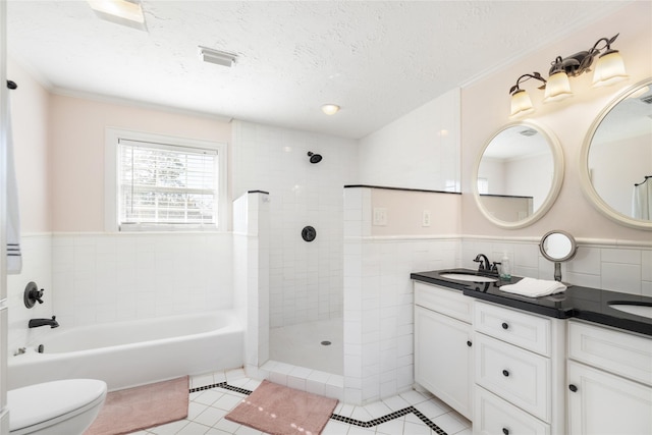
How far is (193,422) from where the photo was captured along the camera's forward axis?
6.09 ft

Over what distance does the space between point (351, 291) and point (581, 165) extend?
159cm

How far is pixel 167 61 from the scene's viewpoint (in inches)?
83.8

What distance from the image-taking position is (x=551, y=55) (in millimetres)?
1855

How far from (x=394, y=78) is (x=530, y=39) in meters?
0.91

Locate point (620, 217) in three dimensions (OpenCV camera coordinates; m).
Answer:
(1.57, 0.00, 1.52)

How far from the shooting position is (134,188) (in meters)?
2.91

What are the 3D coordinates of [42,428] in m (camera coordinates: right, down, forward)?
(-1.22, 0.90, 1.23)

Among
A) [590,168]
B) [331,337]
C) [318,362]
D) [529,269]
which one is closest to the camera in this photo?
[590,168]

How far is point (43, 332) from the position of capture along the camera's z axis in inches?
94.5

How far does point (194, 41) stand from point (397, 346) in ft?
8.40

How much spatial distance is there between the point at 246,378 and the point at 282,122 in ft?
8.66

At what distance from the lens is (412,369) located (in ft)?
7.16

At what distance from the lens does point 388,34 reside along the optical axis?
1.82 m

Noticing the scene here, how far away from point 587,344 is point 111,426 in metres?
2.64

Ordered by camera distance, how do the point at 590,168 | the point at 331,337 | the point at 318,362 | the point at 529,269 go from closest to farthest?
the point at 590,168 → the point at 529,269 → the point at 318,362 → the point at 331,337

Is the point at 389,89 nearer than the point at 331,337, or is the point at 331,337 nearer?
the point at 389,89

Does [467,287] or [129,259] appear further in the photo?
[129,259]

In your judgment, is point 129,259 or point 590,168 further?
point 129,259

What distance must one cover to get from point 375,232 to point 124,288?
8.28ft

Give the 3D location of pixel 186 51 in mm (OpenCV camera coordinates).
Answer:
(-975, -1165, 2006)

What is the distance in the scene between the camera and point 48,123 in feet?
8.43

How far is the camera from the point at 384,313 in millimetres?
2068
